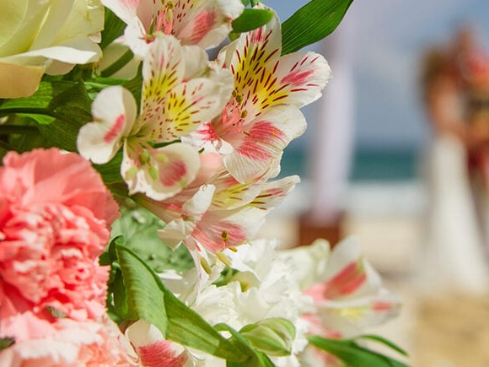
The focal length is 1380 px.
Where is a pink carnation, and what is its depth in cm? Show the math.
Location: (41, 241)
Opposite edges: (28, 337), (53, 148)
Span in pixels = √((53 − 28)² + (337 − 148)²) = 191 px
Real span ≈ 6.5 cm
Distance from the camera = focal length × real span ÷ span in pixels = 1380 × 6.5 ÷ 191 = 47.0 cm
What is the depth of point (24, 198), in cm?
47.0
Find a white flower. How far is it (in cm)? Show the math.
Location: (158, 119)
Opposite edges: (122, 175), (203, 51)
Span in pixels = √((203 − 122)² + (175 − 51)²) = 148 px
Real span ≈ 5.4 cm
Distance from the camera = focal length × real span ÷ span in pixels = 1380 × 5.4 ÷ 148 = 50.4 cm
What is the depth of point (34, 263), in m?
0.464
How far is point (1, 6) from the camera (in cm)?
50.8
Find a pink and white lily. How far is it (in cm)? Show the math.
Location: (265, 99)
Opposite edges: (238, 179), (278, 18)
Span in pixels = √((278 − 238)² + (179 − 18)²) = 166 px
Real span ≈ 6.5 cm
Distance from the camera = focal length × real span ÷ span in pixels = 1380 × 6.5 ÷ 166 = 54.0 cm
